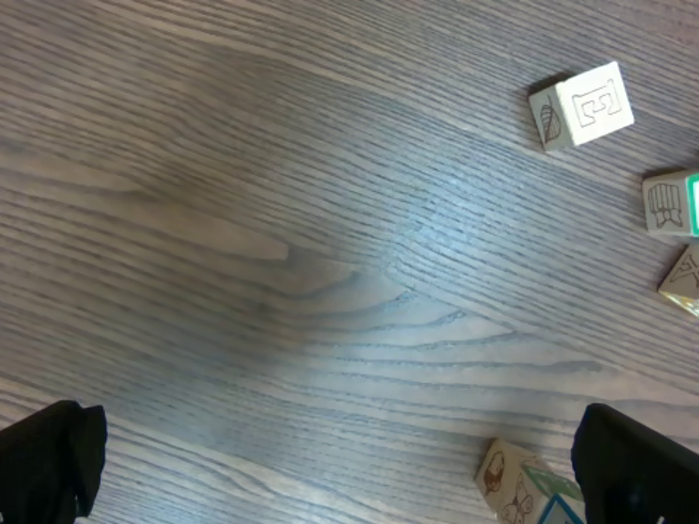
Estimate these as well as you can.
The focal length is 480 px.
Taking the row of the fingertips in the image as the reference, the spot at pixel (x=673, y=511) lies below it.
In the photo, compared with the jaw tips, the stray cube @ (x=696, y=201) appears higher.
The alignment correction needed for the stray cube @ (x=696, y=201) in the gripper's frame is 17.9 cm to the right and 0.0 cm up.
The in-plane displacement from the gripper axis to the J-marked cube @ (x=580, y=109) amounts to 12.0 cm to the right and 4.0 cm up.
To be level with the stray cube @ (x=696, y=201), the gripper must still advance 14.4 cm.
